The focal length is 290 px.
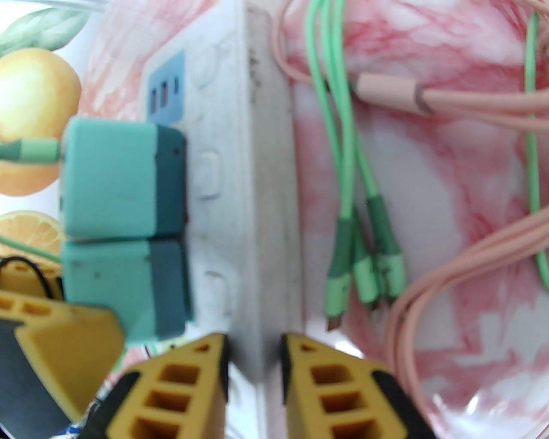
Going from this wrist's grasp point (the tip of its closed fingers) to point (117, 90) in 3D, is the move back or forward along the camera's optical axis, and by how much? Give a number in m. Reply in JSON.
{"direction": "forward", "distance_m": 0.155}

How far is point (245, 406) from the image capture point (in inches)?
3.54

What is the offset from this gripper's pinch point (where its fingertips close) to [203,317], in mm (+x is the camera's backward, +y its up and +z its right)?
(-12, 7, -23)

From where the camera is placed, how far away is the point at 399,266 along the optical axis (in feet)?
0.247

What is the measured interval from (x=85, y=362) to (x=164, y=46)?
13.5 cm

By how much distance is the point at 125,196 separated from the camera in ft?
0.291

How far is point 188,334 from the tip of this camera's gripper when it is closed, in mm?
37

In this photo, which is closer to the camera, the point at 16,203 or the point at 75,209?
the point at 75,209

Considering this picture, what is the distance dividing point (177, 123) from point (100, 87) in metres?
0.275

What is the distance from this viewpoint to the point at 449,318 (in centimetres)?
6.9

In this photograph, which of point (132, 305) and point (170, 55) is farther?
point (170, 55)

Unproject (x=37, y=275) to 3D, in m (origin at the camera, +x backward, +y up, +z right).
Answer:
(-0.085, -0.027, -0.088)

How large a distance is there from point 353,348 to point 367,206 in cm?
5.3

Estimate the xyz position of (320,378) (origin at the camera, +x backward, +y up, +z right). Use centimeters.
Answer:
(-6.9, -4.8, 1.8)

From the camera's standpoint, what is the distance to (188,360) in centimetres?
6.9

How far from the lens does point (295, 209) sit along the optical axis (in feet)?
0.326

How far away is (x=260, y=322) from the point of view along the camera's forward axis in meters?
0.086

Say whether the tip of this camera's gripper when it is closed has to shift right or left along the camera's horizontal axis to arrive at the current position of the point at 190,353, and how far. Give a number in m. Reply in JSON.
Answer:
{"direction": "left", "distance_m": 0.021}

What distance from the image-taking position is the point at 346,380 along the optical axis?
0.210ft

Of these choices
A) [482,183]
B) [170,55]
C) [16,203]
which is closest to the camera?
[482,183]

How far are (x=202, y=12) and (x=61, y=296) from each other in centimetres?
17.6

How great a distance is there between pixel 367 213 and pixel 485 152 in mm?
44

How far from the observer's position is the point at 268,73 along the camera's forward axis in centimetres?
9.2

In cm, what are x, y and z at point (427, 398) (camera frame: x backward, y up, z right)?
(-7.0, -6.9, 6.2)

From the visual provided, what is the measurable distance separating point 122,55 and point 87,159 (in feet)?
0.776

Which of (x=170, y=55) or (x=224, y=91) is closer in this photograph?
(x=224, y=91)

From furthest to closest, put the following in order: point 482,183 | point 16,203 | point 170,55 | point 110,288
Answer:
point 16,203
point 170,55
point 110,288
point 482,183
